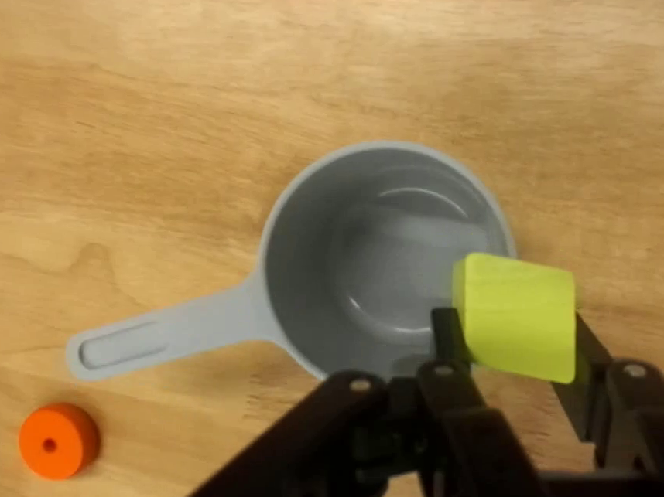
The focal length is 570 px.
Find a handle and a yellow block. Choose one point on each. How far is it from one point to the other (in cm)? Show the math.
Handle: at (166, 336), depth ≈ 20.1 cm
Yellow block: at (518, 317), depth ≈ 15.6 cm
Gap across the image ≈ 11.6 cm
Depth gap = 20.1 - 15.6 = 4.5 cm
Distance = √(gap across the image² + depth gap²) = √(11.6² + 4.5²) = 12.4 cm
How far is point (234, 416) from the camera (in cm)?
26.3
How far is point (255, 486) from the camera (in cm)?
9.0
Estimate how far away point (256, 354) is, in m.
0.258
